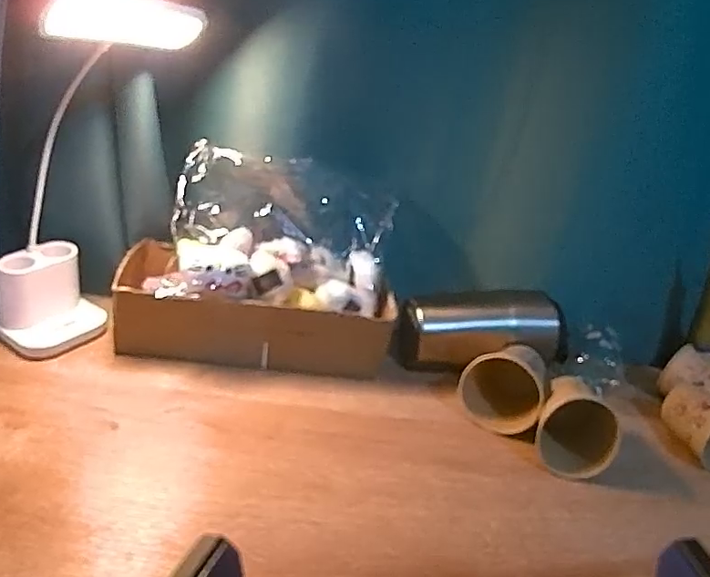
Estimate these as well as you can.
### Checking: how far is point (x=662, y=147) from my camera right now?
The camera is 559 mm from point (x=662, y=147).

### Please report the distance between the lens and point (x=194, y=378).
469 mm or so.

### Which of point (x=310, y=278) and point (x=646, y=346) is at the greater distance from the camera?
Farther: point (x=646, y=346)

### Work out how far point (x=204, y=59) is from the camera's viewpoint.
It's about 488 mm away.

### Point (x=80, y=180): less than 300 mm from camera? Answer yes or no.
No

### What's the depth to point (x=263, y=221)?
Maybe 517 mm.

